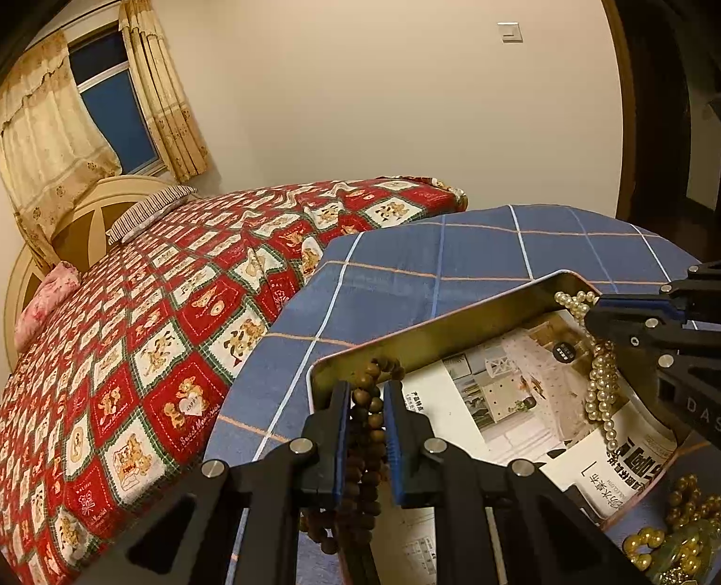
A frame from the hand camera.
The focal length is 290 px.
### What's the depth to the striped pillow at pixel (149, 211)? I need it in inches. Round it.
~53 in.

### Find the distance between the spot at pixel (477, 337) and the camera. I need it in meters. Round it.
~0.19 m.

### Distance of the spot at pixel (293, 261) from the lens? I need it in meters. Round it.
~0.36 m.

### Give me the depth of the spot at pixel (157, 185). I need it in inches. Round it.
~60 in.

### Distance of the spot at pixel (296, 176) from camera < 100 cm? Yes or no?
No.

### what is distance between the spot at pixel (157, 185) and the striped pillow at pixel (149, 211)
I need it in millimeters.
~333 mm.

